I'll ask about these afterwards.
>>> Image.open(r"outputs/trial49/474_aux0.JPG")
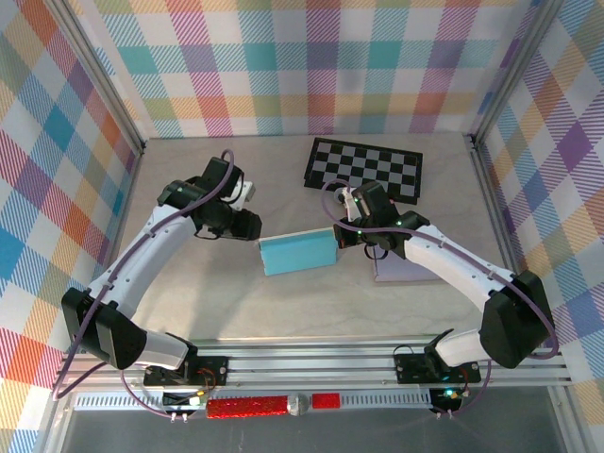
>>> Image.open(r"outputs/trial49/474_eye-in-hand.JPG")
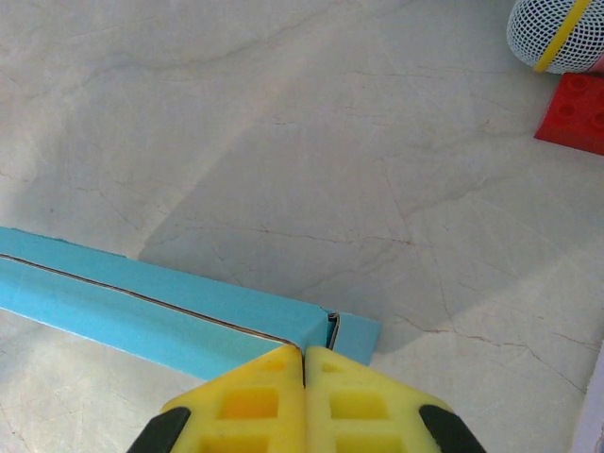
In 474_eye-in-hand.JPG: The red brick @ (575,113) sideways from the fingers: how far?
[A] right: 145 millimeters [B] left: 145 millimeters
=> [A]
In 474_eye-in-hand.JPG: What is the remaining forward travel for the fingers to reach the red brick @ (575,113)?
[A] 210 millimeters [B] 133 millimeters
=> [B]
